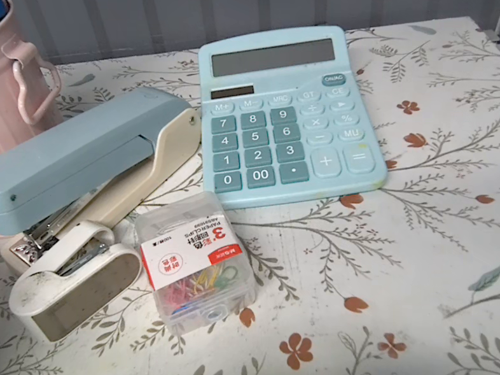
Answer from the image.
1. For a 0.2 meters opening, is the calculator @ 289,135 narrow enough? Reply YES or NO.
YES
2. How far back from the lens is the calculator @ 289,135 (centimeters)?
~29.5 centimeters
